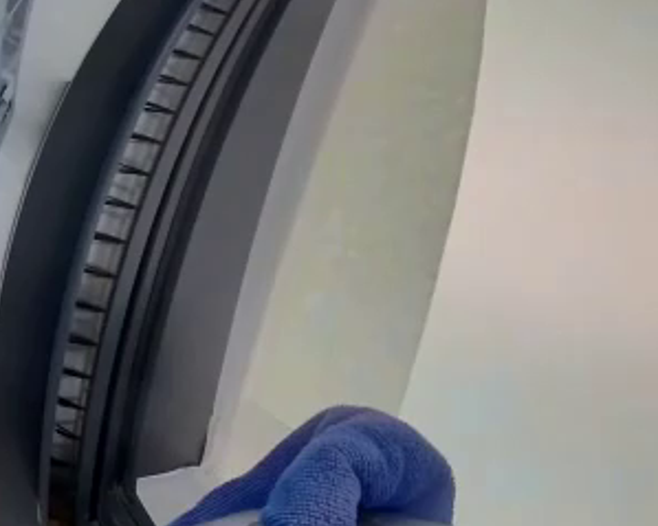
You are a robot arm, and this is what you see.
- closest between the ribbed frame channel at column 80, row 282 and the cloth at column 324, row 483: The cloth
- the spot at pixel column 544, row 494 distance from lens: 74 millimetres
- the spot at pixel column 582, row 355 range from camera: 85 millimetres
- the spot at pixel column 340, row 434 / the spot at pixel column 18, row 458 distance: 164 millimetres
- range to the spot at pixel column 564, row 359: 87 millimetres
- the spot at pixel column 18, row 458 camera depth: 106 millimetres
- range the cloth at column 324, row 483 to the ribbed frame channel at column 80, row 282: 119 millimetres
